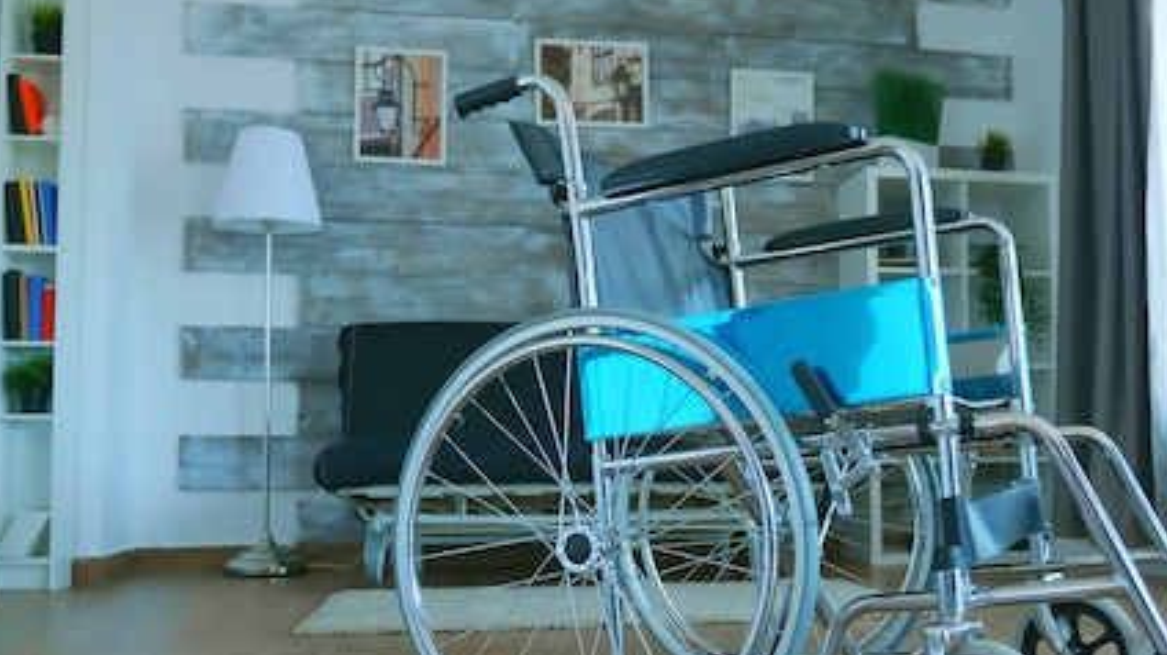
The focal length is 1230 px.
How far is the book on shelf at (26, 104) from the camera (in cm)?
329.9
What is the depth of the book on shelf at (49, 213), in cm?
330.3
